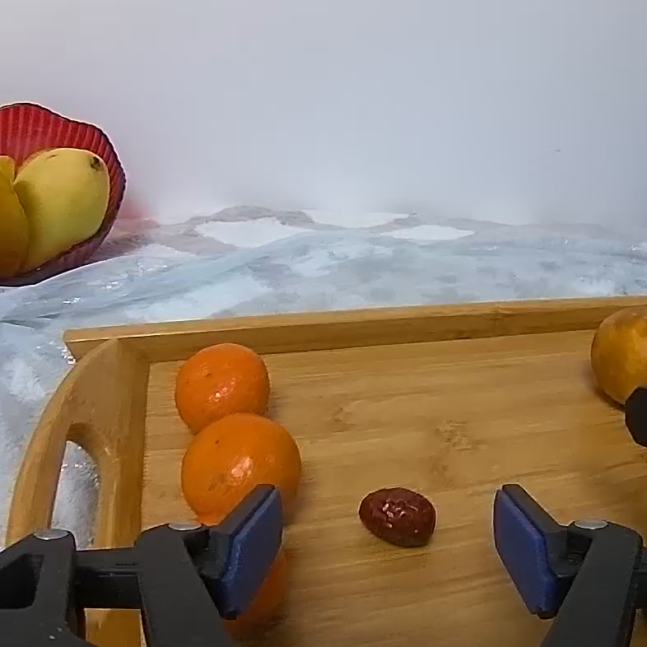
The red date at (397, 516) wider than 1 centimetre? Reply YES or NO.
YES
Without touching the camera, which way should the wooden tray at (435, 430) be moved sideways so that it's centred horizontally in the frame?
left
